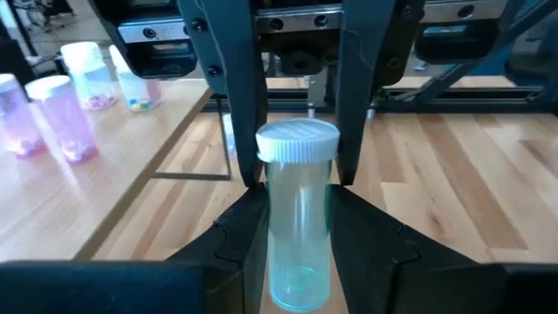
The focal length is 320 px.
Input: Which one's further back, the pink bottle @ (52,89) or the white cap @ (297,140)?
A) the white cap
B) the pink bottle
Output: B)
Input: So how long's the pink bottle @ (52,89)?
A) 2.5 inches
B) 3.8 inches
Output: A)
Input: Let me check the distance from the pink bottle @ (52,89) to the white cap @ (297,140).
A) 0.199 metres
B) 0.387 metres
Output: A)
